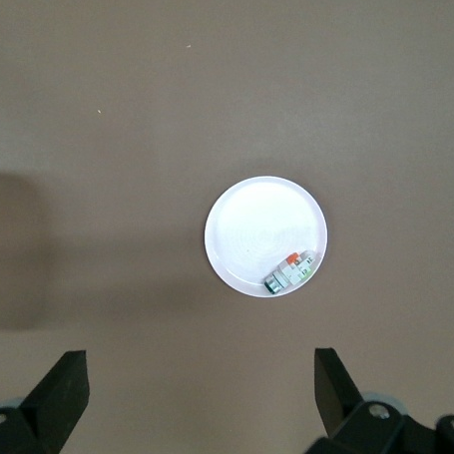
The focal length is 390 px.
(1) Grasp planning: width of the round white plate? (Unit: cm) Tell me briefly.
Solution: Approximately 18.3cm.
